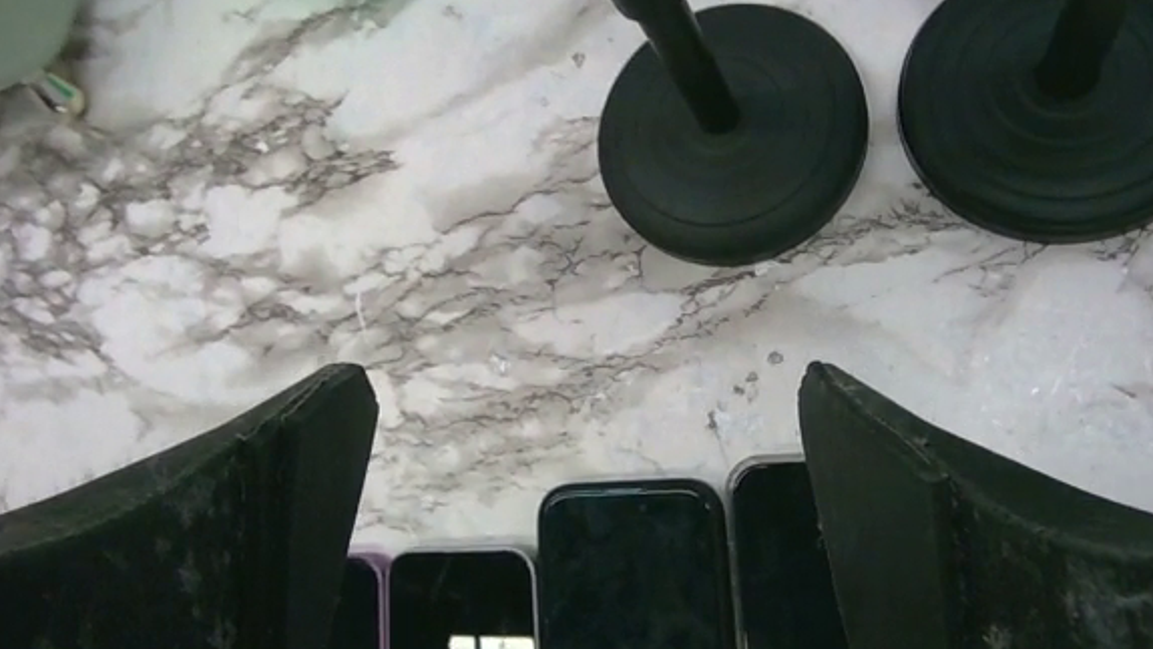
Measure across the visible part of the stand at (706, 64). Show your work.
True span ~ 9.2 cm
Edge pixels: (601, 124), (795, 14)
Apparent span = sqrt((795 - 601)**2 + (124 - 14)**2) = 223 px
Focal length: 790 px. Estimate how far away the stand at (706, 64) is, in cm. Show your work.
Distance = focal length * true span / apparent span = 790 * 9.2 / 223 = 32.6 cm
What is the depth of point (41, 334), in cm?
45.3
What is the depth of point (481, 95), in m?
0.383
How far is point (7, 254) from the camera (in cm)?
47.8
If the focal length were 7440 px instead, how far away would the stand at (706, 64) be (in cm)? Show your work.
Distance = focal length * true span / apparent span = 7440 * 9.2 / 223 = 306.9 cm
